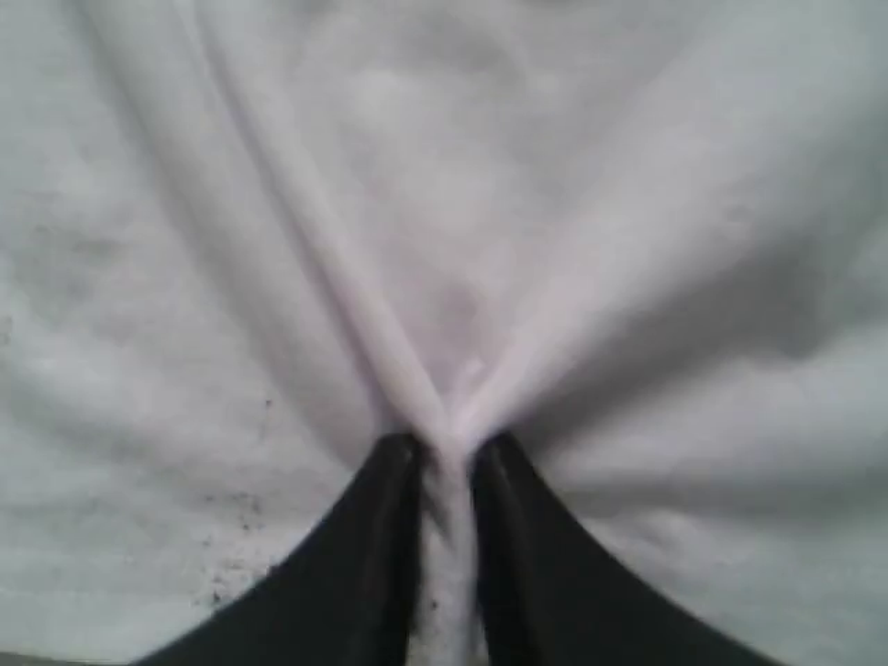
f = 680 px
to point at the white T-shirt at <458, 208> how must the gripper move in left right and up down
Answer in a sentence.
You'd go 0.001 metres right and 0.046 metres up.
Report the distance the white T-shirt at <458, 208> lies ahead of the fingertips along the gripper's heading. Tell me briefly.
0.013 metres ahead.
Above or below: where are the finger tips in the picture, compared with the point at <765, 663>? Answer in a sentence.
In the picture, the finger tips are above the point at <765, 663>.
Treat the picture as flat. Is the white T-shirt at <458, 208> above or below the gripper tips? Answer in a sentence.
The white T-shirt at <458, 208> appears above the gripper tips in the picture.
